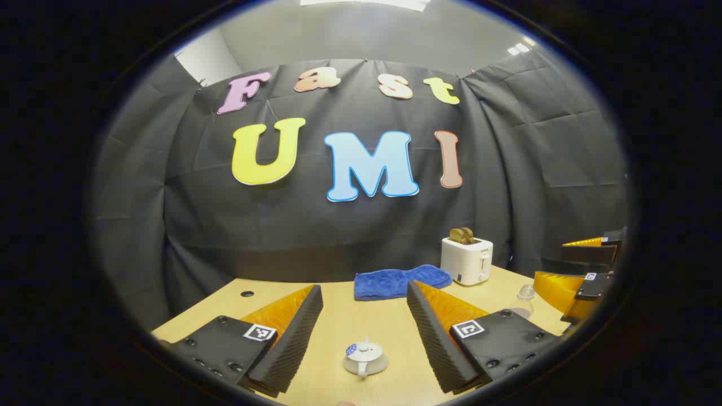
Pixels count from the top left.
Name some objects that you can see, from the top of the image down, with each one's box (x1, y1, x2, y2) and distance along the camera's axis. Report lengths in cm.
yellow letter U: [231, 118, 305, 185]; 63.8 cm
blue letter M: [324, 131, 419, 202]; 72.6 cm
brown letter I: [434, 131, 463, 188]; 74.4 cm
white toaster: [441, 237, 493, 285]; 51.3 cm
blue towel: [354, 264, 452, 301]; 61.7 cm

